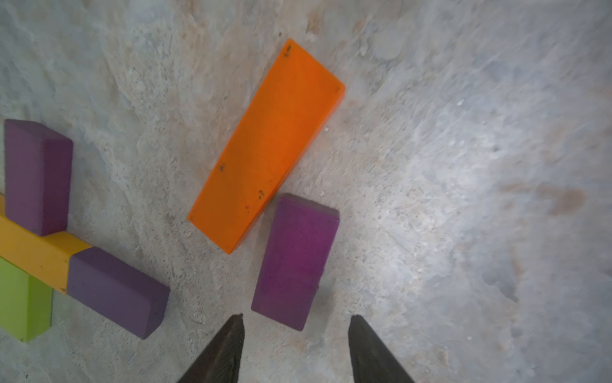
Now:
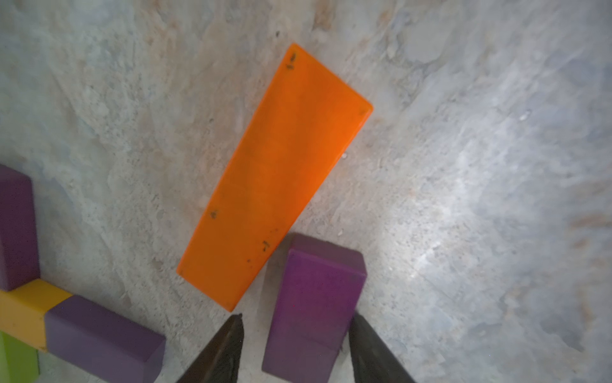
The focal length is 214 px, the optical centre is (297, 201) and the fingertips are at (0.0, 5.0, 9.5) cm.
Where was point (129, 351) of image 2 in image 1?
[138, 294]
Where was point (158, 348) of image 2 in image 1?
[163, 297]
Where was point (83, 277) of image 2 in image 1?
[104, 230]
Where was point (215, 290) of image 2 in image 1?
[218, 234]
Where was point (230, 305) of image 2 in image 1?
[229, 248]
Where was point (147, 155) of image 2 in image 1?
[171, 125]
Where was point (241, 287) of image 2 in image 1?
[239, 231]
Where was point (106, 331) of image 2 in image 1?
[120, 277]
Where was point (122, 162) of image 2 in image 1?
[150, 130]
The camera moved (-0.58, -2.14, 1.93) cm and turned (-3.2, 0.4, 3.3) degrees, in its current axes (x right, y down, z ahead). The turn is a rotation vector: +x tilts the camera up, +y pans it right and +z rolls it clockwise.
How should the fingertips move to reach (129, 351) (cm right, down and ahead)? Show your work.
Match in image 1: (138, 294)
Lens distortion: small
With the camera's turn undone = (138, 294) rotated by (3.2, -0.4, -3.3) degrees = (145, 289)
Disparity in y = 289 - 351 = -62 px
Pixels from centre = 289 - 201 = 88 px
Depth = (focal length * move down - pixels from centre * move ahead) / disparity = (214 * (-2.14) - 88 * 1.93) / (-62) = (-457.96 - 169.84) / (-62) = -627.8 / (-62) = 10.1 cm
Right of the camera ~ -8.0 cm
Down from the camera ~ 6.6 cm
From the fingertips = (right, down, depth) - fingertips = (-8.0, 6.6, 10.1) - (0.0, 5.0, 9.5) = (-8.0, 1.6, 0.6) cm
Between the fingers? no
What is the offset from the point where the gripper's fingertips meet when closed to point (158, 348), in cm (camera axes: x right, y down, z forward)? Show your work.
Match in image 1: (163, 297)
Lens distortion: small
With the camera's turn undone = (163, 297) rotated by (3.2, -0.4, -3.3) degrees = (169, 291)
Disparity in y = 291 - 348 = -57 px
Pixels from centre = 291 - 201 = 90 px
Depth = (focal length * move down - pixels from centre * move ahead) / disparity = (214 * (-2.14) - 90 * 1.93) / (-57) = (-457.96 - 173.7) / (-57) = -631.66 / (-57) = 11.1 cm
Right of the camera ~ -7.2 cm
Down from the camera ~ 7.1 cm
From the fingertips = (right, down, depth) - fingertips = (-7.2, 7.1, 11.1) - (0.0, 5.0, 9.5) = (-7.2, 2.1, 1.6) cm
Between the fingers? no
